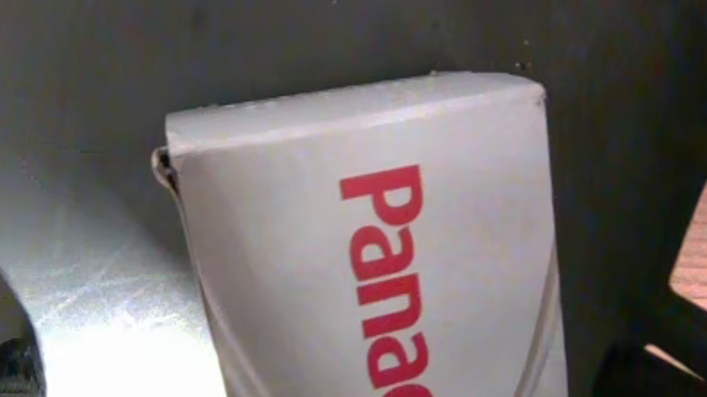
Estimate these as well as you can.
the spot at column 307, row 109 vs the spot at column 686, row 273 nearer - the spot at column 307, row 109
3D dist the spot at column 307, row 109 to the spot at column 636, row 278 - 70 mm
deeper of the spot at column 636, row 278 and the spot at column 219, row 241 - the spot at column 636, row 278
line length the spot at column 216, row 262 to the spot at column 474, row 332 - 37 mm
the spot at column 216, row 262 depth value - 71 mm
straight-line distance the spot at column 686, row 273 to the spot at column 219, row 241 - 79 mm
